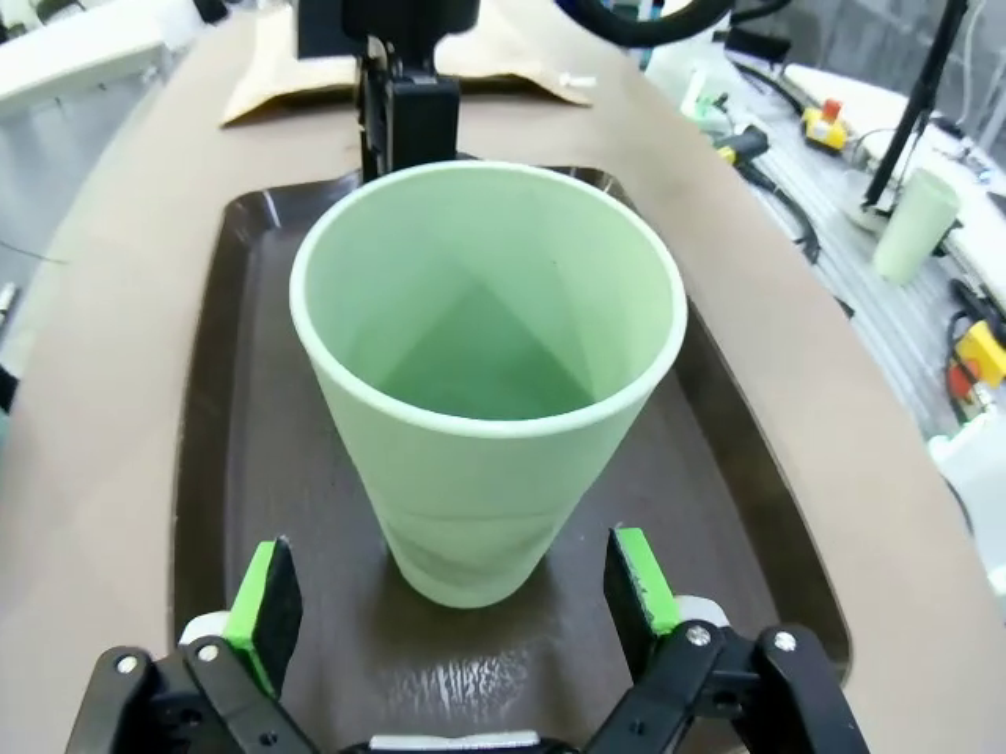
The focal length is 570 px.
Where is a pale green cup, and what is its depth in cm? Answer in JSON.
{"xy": [491, 313], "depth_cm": 18.4}
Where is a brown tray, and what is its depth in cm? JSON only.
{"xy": [389, 660], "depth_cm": 21.7}
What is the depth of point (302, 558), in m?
0.241
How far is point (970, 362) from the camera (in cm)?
50.9
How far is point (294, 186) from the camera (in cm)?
37.2
